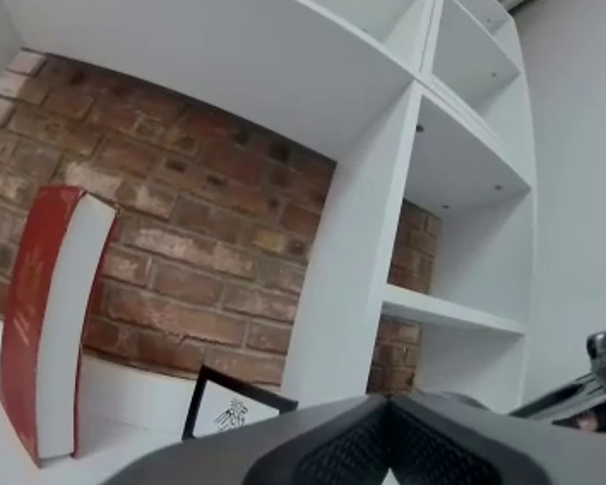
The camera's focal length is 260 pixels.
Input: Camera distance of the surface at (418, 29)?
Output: 29.4 cm
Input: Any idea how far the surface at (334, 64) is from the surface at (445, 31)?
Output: 37.5 cm
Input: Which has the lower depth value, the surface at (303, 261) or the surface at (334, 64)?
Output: the surface at (334, 64)
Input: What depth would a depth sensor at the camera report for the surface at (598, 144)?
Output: 42.7 cm
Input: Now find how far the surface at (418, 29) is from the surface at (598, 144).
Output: 71.0 cm
